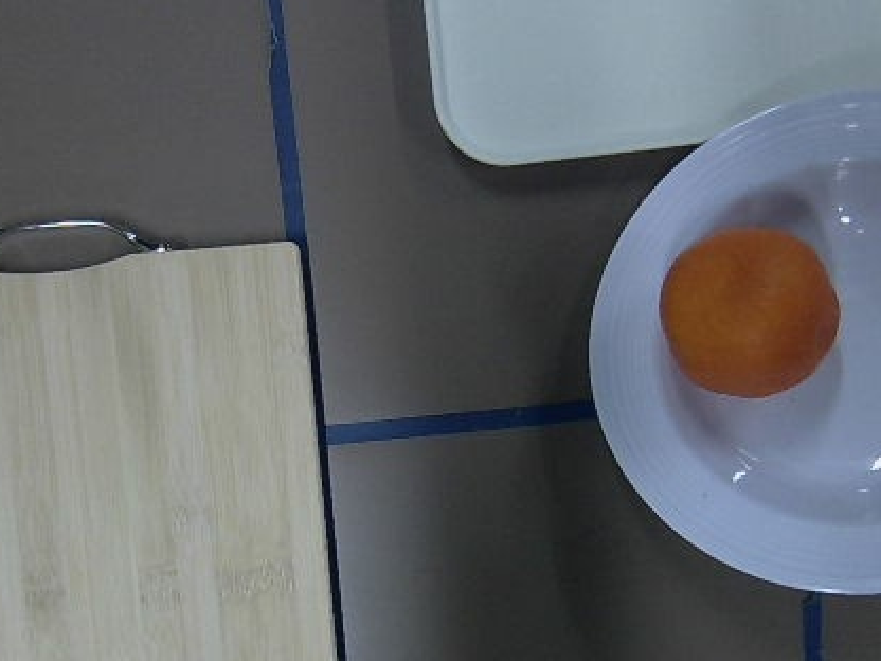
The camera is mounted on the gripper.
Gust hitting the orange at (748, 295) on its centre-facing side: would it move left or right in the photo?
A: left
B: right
B
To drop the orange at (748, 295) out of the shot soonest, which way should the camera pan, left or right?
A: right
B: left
B
